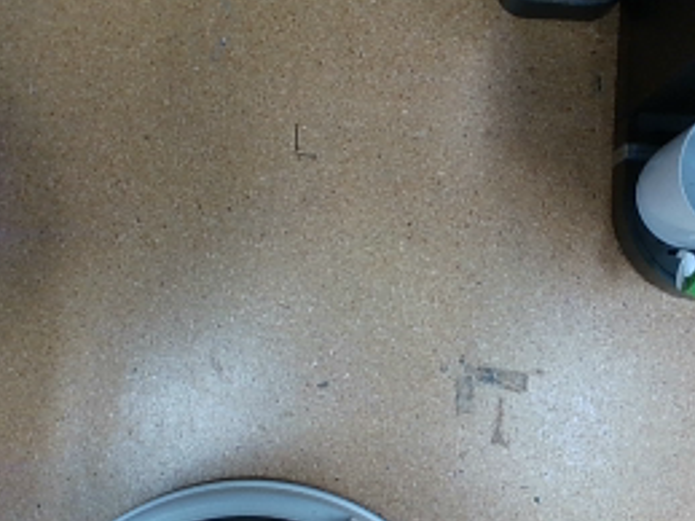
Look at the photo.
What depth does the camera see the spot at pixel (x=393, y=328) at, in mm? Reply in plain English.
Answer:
Maybe 516 mm.
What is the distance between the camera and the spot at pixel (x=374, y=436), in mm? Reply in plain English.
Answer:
It's 512 mm away.
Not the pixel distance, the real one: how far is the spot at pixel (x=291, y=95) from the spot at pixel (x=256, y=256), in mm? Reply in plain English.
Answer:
I get 105 mm.
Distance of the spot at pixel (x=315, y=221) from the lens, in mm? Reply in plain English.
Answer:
Around 524 mm.
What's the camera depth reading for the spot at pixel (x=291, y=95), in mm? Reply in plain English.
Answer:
About 530 mm from the camera.
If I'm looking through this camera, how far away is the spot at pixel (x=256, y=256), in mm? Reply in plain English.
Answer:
Its depth is about 524 mm.
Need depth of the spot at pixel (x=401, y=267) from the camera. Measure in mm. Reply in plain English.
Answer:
It's about 519 mm away.
